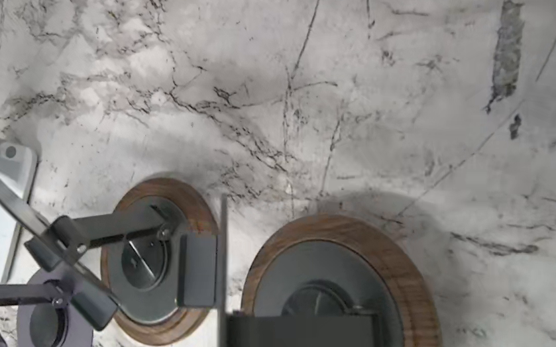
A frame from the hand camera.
<question>What depth would a depth sensor at the camera report for the surface at (234, 261) (centimetres)?</question>
<answer>25.1 centimeters.</answer>
<question>Find the distance between the surface at (155, 79) and the camera. Measure in centimetres.</question>
<answer>30.0 centimeters.</answer>
<question>From the camera, how far is the surface at (410, 302) (centimetres)?</question>
<answer>18.6 centimeters.</answer>
<question>Report the depth value at the surface at (224, 14). Measure in centimetres.</question>
<answer>28.0 centimeters.</answer>
<question>In three-dimensional space, how far apart are the surface at (546, 95) and the surface at (224, 14) (centimetres)?</question>
<answer>17.7 centimeters.</answer>
<question>Could you estimate how far the surface at (546, 95) is from the camera (centimetres)?</question>
<answer>19.7 centimeters.</answer>
<question>Can you tell how far the surface at (421, 141) is from the camera (centimetres)?</question>
<answer>21.6 centimeters.</answer>
<question>Determine the distance from the surface at (410, 302) to the surface at (319, 43). Measure in centimetres.</question>
<answer>13.2 centimeters.</answer>
